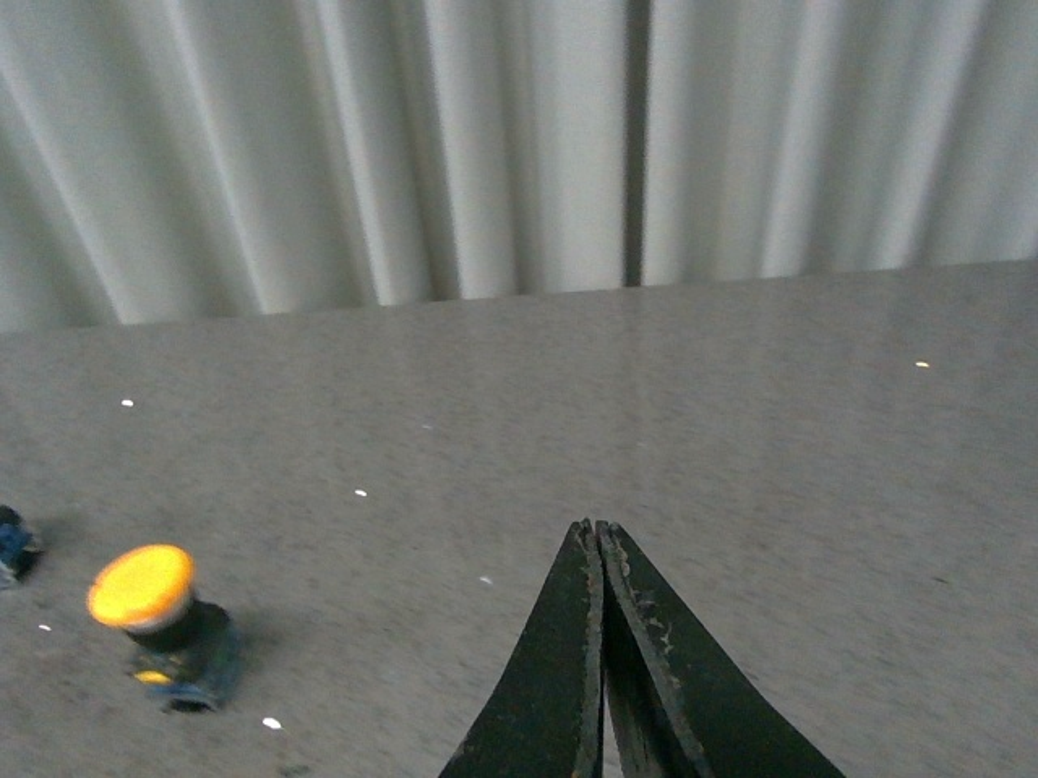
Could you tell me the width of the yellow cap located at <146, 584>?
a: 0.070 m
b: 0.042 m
b

